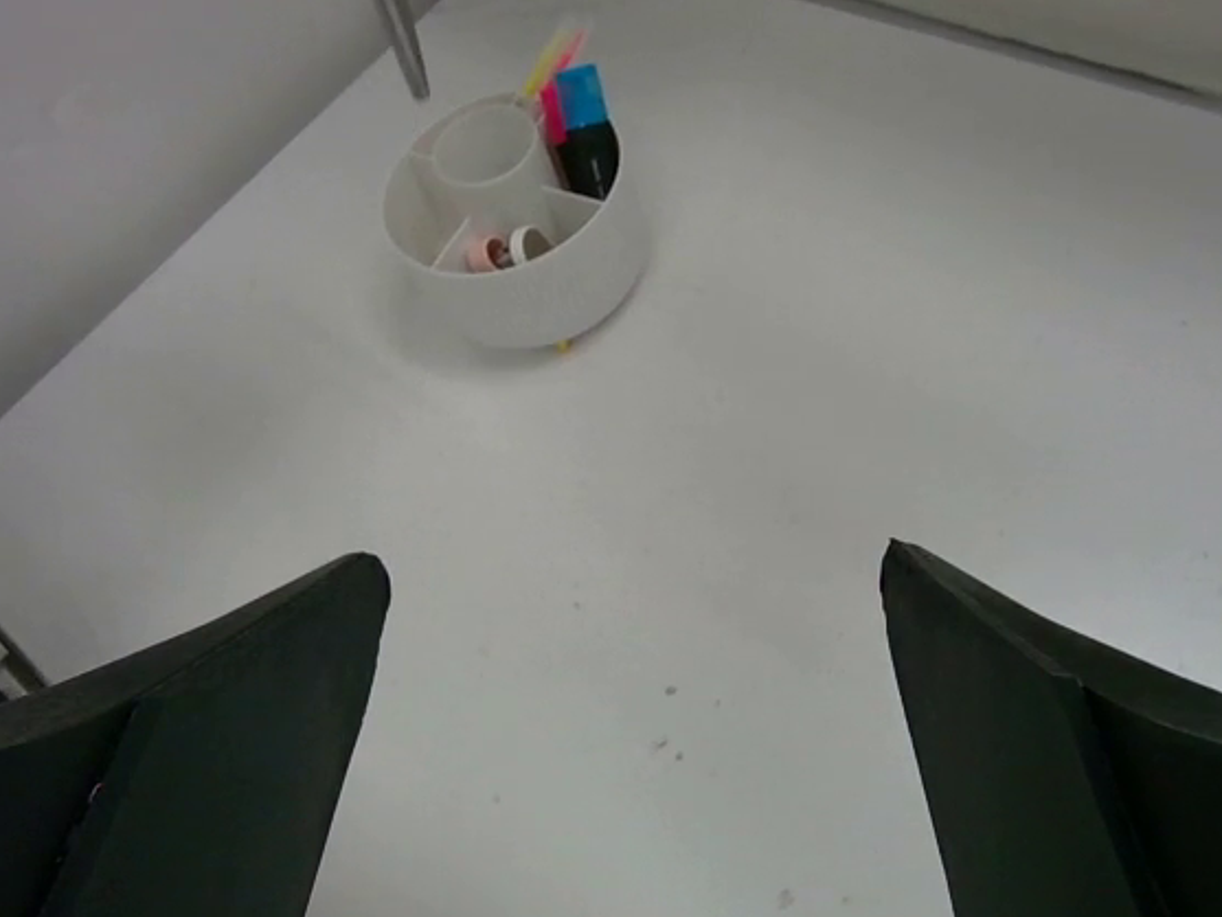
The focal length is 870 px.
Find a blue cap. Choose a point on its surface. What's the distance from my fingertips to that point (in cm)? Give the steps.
Where the fingertips would meet: at (631, 567), depth ~ 14.9 cm
Blue cap: at (582, 97), depth ~ 49.0 cm
Ahead = object depth - fingertip depth = 49.0 - 14.9 = 34.1 cm
Right of the fingertips ~ -4.0 cm
Down from the fingertips ~ -22.2 cm
Straight-line distance = sqrt(ahead**2 + right**2 + down**2) = sqrt(34.1**2 + (-4.0)**2 + (-22.2)**2) = 40.9 cm
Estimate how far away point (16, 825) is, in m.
0.07
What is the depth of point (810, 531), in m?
0.46
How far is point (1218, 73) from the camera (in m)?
0.56
